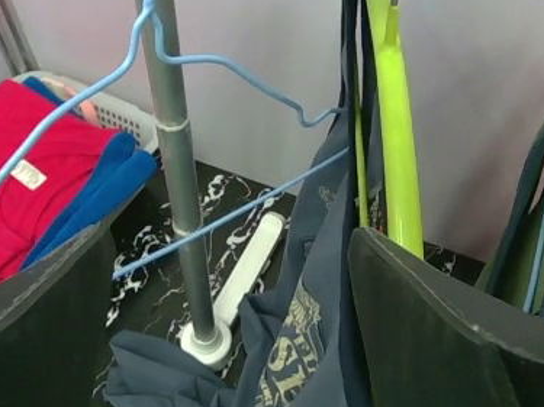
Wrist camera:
I'd like to know the distance between point column 345, row 404 and point column 450, row 183. [cm] Digits only.
41.5
Compute the depth of point column 345, row 404 in camera coordinates. [cm] Digits only.
28.0
How far does the camera sit from point column 141, row 184 (cm)? Digits only.
67.5
Find the depth of point column 9, row 116. [cm] Digits only.
70.0
